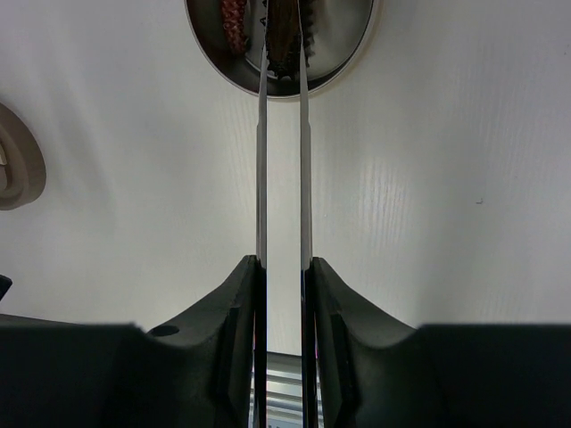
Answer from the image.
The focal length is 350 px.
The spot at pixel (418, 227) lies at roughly 28cm from the camera.
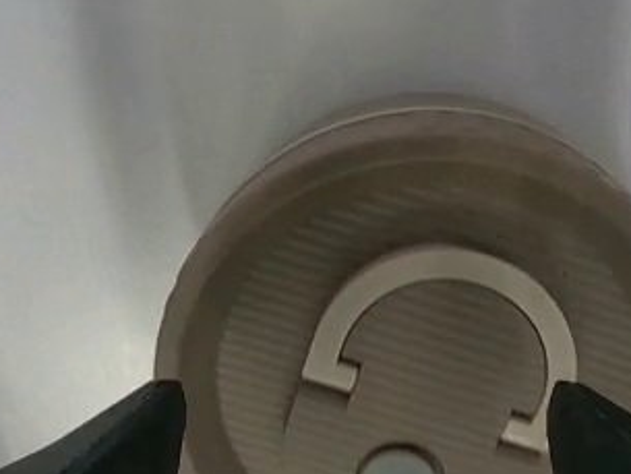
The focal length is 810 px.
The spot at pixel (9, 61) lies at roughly 21cm from the camera.
